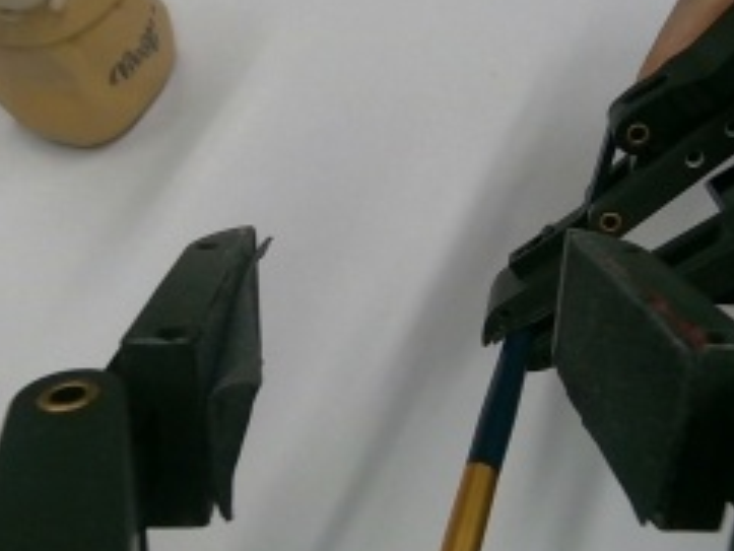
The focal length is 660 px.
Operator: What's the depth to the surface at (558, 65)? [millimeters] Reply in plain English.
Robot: The camera is 315 millimetres from the surface at (558, 65).
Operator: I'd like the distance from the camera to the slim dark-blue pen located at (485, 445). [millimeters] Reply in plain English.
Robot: Roughly 149 millimetres.
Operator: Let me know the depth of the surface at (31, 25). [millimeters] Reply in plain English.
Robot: It's 233 millimetres away.
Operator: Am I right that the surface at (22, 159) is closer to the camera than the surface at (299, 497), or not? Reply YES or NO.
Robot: NO
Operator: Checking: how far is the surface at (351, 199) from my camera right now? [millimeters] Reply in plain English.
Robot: Close to 284 millimetres.
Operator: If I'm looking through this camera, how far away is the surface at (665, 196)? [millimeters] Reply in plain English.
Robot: It's roughly 158 millimetres from the lens.
